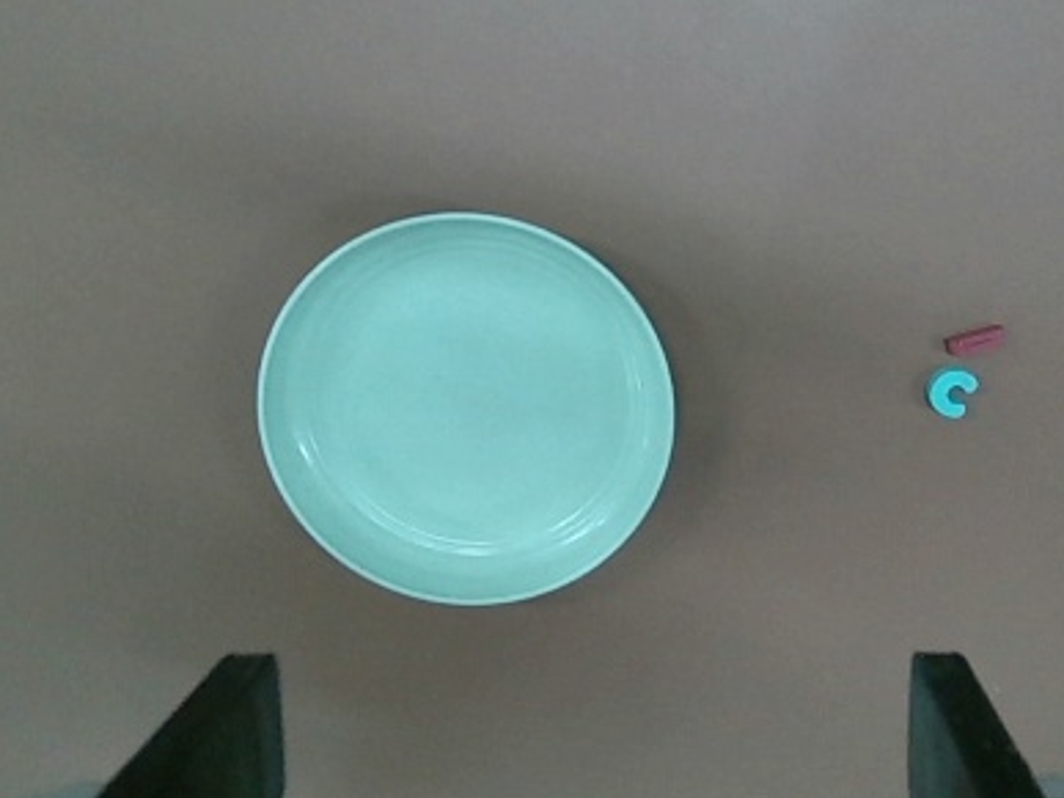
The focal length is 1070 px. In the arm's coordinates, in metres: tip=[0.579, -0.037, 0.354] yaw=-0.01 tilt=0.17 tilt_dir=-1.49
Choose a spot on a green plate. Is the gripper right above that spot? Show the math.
Green plate: pixel (466, 383)
Spot straight below the gripper: (630, 214)
Gap right in the picture ≈ -0.083 m
Gap up in the picture ≈ -0.081 m
Picture right, in the arm's axes = (cos(yaw), sin(yaw)) = (cos(-0.01), sin(-0.01)) = (1.000, -0.010)
Picture up, in the arm's axes = (-sin(yaw), cos(yaw)) = (0.010, 1.000)
Move = gap right × picture right + gap up × picture up = -0.083 × (1.000, -0.010) + (-0.081) × (0.010, 1.000) = (-0.084, -0.080) m
Target = tip + move = (0.579, -0.037) + (-0.084, -0.080) = (0.495, -0.117) m
Distance to move = √((-0.084)² + (-0.080)²) = 0.116 m
Lined up (within 0.02 m)? 0.116 ≥ 0.02, so no
